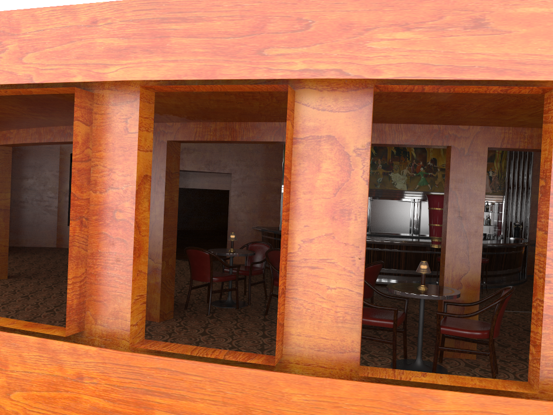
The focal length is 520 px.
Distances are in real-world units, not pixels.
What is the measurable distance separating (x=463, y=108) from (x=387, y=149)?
10513mm

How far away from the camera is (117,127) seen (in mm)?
3096

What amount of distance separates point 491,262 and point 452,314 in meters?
8.54

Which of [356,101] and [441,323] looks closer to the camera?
[356,101]

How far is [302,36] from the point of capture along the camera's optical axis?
2.56m

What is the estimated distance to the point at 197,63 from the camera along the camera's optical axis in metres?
2.71

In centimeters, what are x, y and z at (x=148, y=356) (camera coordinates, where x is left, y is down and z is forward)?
(69, 79, 280)

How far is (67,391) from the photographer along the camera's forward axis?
296 cm

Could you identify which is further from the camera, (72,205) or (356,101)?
(72,205)

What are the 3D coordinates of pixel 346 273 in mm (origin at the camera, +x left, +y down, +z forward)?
(-370, 347, 2740)

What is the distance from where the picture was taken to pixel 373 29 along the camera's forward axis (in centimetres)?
249

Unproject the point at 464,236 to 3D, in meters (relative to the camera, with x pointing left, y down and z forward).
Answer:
(-1.82, 0.28, 4.99)

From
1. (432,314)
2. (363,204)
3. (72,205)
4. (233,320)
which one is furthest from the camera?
(432,314)

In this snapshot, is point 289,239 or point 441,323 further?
point 441,323

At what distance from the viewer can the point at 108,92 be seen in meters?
3.12

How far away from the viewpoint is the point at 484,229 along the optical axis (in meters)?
14.7

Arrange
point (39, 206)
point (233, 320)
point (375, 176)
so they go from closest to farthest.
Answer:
point (233, 320)
point (39, 206)
point (375, 176)

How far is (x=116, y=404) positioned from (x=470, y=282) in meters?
3.50

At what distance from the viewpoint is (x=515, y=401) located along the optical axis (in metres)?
2.39

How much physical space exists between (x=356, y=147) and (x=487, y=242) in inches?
416

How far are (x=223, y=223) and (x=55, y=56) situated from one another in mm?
24943

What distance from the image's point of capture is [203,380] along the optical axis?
2.71 meters

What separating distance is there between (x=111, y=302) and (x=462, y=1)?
2.50m
